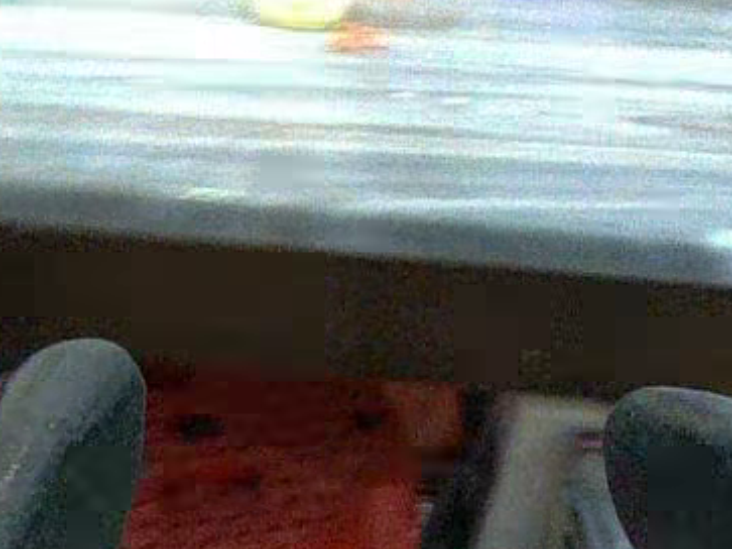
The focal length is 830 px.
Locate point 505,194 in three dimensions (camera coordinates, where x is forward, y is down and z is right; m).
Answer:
(0.295, -0.028, 0.049)

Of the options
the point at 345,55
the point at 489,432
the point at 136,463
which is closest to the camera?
the point at 136,463

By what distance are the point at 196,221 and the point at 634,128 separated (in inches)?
8.24

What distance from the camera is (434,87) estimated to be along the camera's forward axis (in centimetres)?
40.1

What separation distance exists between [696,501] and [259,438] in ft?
1.602

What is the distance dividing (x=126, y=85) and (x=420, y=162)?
0.440 feet

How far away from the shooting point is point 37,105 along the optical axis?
1.049 ft

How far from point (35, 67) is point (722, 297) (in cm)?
29.6

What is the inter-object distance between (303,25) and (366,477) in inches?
11.18

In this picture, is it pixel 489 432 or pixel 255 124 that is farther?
pixel 489 432

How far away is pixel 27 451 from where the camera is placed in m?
0.070

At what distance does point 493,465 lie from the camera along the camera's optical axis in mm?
974

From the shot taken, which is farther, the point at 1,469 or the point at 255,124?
the point at 255,124

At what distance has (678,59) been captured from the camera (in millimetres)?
508

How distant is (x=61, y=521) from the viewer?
0.228ft

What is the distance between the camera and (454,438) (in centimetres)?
98.3

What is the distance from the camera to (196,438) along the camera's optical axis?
1.779ft

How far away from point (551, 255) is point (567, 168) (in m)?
0.055

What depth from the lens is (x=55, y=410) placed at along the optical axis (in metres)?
0.077

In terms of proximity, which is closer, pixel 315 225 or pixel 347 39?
pixel 315 225

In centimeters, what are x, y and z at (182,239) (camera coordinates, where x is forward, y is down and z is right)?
(28.1, -1.2, -6.3)

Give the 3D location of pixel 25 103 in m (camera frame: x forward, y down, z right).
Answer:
(0.321, -0.066, -0.133)

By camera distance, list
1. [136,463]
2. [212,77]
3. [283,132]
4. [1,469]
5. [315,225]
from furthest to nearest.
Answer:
[212,77] → [283,132] → [315,225] → [136,463] → [1,469]
